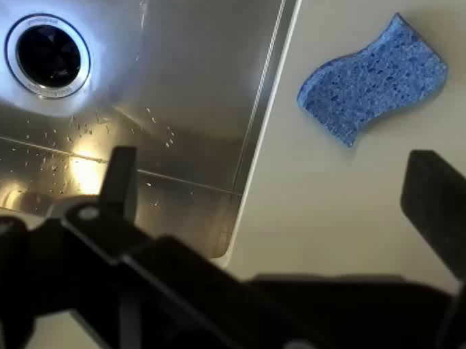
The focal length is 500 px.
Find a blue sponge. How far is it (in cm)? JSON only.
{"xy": [376, 80], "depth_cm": 42.4}
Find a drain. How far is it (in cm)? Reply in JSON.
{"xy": [46, 48], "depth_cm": 66.4}
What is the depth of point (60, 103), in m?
0.692
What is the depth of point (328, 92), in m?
0.432
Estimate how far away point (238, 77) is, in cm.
63.3
